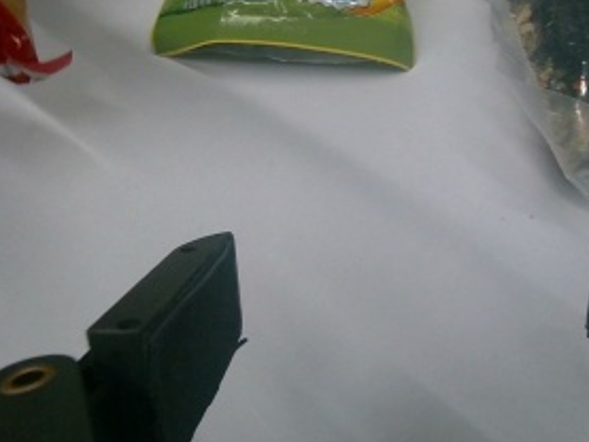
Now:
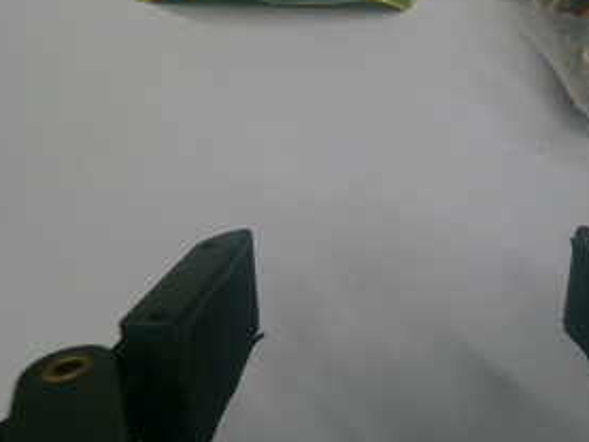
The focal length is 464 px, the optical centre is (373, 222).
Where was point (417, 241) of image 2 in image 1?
[412, 304]
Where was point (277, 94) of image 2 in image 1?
[285, 153]
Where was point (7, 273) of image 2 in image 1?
[29, 325]
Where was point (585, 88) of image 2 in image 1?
[573, 159]
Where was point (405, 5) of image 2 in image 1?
[407, 65]
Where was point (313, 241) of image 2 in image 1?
[315, 301]
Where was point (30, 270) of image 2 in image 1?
[51, 323]
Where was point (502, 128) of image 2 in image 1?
[496, 192]
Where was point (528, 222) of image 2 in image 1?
[517, 287]
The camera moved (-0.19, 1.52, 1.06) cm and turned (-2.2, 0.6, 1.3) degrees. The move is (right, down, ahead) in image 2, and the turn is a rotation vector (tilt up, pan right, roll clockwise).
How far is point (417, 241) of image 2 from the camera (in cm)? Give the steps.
Match in image 1: (412, 304)
Lens distortion: small
With the camera's turn undone = (412, 304) rotated by (2.2, -0.6, -1.3) degrees = (409, 285)
Parallax in y = 285 - 241 = 44 px
Pixels from centre = 285 - 222 = 63 px
Depth = (focal length * move down - pixels from centre * move ahead) / parallax = (464 * 1.52 - 63 * 1.06) / 44 = (705.28 - 66.78) / 44 = 638.5 / 44 = 14.5 cm
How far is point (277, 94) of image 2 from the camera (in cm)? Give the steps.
Match in image 1: (285, 153)
Lens distortion: small
With the camera's turn undone = (285, 153) rotated by (2.2, -0.6, -1.3) degrees = (278, 137)
Parallax in y = 137 - 94 = 43 px
Pixels from centre = 137 - 222 = -85 px
Depth = (focal length * move down - pixels from centre * move ahead) / parallax = (464 * 1.52 - (-85) * 1.06) / 43 = (705.28 - (-90.1)) / 43 = 795.38 / 43 = 18.5 cm
